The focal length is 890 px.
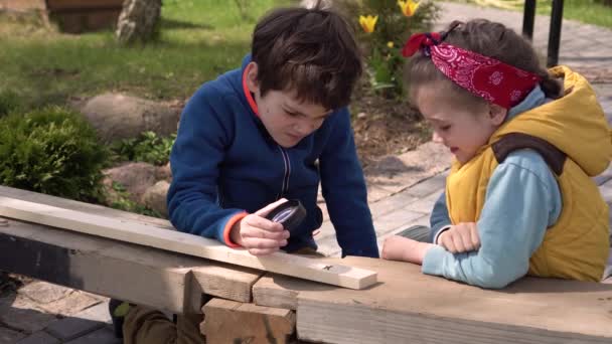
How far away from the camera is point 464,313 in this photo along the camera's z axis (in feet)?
6.89

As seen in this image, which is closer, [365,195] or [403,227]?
[365,195]

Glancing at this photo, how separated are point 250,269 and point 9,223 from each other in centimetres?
88

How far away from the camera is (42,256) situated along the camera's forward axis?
265cm

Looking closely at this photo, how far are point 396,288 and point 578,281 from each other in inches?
20.0

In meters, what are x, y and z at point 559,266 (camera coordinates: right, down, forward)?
(0.69, 0.26, 2.41)

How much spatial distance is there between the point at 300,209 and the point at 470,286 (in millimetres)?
488

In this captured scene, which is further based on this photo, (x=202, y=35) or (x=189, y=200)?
(x=202, y=35)

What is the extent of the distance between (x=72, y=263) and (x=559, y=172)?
1.38m

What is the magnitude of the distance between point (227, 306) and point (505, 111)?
90 centimetres

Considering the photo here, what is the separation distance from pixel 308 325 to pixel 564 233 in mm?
728

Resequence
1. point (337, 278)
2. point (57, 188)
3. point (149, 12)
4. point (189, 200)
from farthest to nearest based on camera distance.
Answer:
point (149, 12), point (57, 188), point (189, 200), point (337, 278)

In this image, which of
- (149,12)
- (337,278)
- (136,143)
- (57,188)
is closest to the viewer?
(337,278)

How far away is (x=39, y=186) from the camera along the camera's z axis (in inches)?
163

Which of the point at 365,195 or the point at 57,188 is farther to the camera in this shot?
the point at 57,188

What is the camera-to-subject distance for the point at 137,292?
2.48 m

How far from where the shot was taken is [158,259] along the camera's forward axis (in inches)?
99.1

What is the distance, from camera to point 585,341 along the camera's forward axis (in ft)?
6.45

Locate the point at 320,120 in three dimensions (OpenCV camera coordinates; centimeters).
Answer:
(4, -16, 271)

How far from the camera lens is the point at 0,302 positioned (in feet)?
12.3

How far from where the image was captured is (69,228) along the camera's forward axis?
273 cm

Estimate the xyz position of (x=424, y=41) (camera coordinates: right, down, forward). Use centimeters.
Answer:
(33, -36, 245)

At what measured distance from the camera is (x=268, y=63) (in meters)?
2.66
